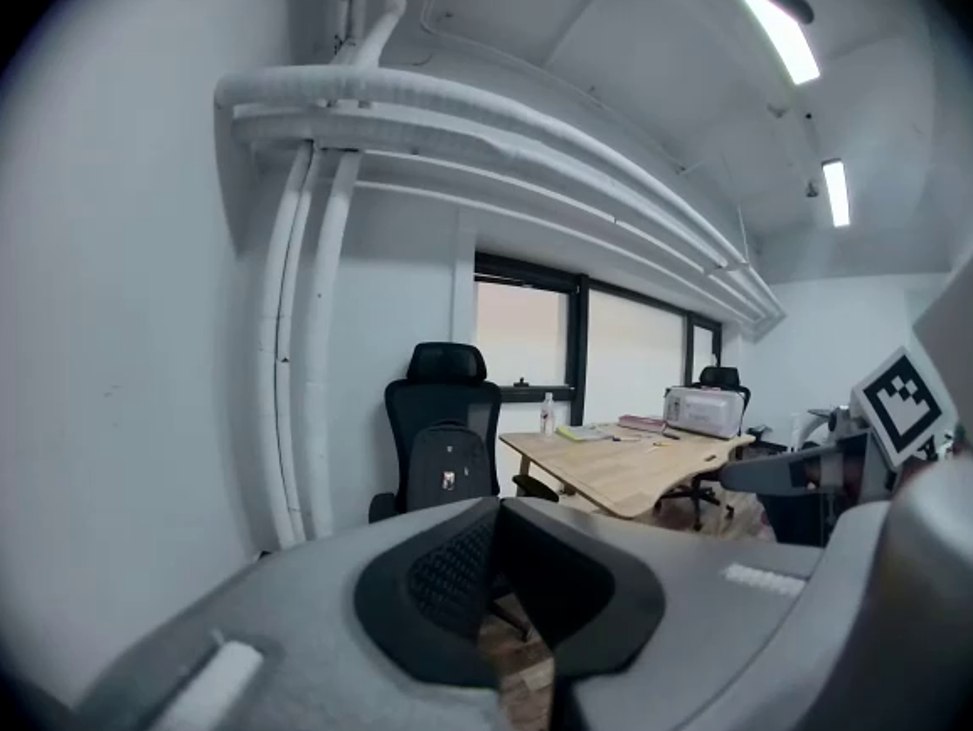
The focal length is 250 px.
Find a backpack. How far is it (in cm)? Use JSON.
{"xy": [445, 462], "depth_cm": 97.9}
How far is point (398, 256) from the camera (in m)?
1.092
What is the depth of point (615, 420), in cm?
211.3
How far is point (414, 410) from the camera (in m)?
1.076
